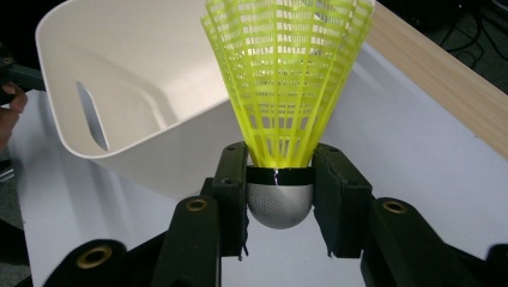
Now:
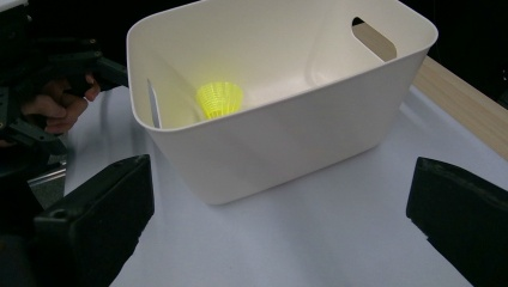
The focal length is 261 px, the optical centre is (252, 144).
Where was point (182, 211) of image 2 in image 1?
[150, 209]
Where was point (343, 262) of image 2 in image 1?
[310, 234]
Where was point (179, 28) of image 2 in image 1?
[100, 13]
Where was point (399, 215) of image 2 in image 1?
hidden
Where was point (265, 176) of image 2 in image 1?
hidden
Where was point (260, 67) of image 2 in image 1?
[206, 41]
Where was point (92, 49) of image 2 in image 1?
[1, 56]
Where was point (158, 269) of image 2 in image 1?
hidden
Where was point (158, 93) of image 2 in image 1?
[95, 95]
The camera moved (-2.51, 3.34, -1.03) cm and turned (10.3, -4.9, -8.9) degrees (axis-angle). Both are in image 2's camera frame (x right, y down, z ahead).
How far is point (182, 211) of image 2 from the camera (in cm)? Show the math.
Same point in image 1: (150, 209)
Lens distortion: small
With the camera's turn undone = (150, 209) rotated by (-10.3, 4.9, 8.9) degrees = (157, 243)
Parallax in y = 243 - 211 = 32 px
Pixels from centre = 243 - 144 = 99 px
Depth = (focal length * move down - pixels from centre * move ahead) / parallax = (261 * 3.34 - 99 * (-1.03)) / 32 = (871.74 - (-101.97)) / 32 = 973.71 / 32 = 30.4 cm
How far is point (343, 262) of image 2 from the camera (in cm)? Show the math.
Same point in image 1: (310, 234)
Lens distortion: small
With the camera's turn undone = (310, 234) rotated by (-10.3, 4.9, 8.9) degrees = (320, 304)
Parallax in y = 304 - 262 = 42 px
Pixels from centre = 304 - 144 = 160 px
Depth = (focal length * move down - pixels from centre * move ahead) / parallax = (261 * 3.34 - 160 * (-1.03)) / 42 = (871.74 - (-164.8)) / 42 = 1036.54 / 42 = 24.7 cm
